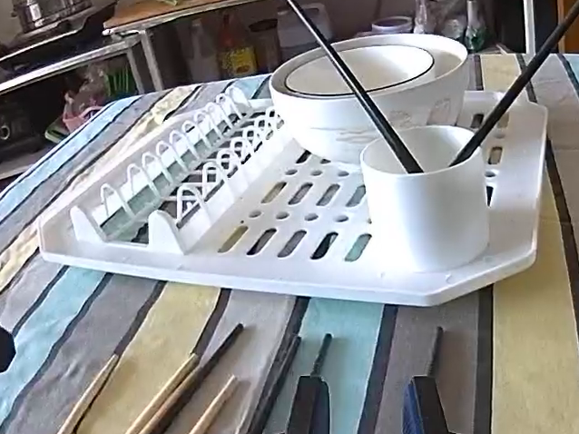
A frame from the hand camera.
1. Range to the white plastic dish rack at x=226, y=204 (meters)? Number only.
0.406
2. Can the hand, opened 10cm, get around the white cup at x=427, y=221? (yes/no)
yes
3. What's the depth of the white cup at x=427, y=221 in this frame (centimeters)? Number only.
28.9
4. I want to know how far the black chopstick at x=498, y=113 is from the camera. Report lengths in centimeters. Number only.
28.0
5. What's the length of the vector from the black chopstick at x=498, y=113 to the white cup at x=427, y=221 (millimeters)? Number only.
68
